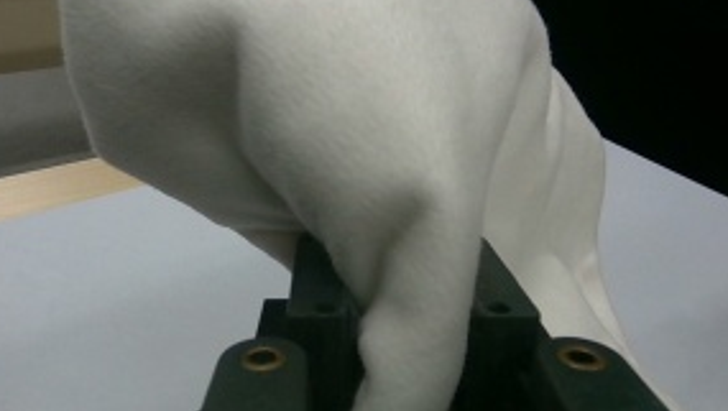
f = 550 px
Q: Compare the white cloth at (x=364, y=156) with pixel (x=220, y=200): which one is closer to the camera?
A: That's the white cloth at (x=364, y=156).
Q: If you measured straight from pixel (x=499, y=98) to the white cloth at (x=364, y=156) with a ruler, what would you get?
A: I'd say 2.9 cm.
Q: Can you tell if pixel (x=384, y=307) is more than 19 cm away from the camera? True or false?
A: false
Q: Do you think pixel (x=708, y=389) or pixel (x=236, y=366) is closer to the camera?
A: Looks like pixel (x=236, y=366).
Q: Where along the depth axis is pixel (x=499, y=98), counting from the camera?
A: About 9.0 cm from the camera.
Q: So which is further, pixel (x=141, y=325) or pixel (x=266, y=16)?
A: I think pixel (x=141, y=325).
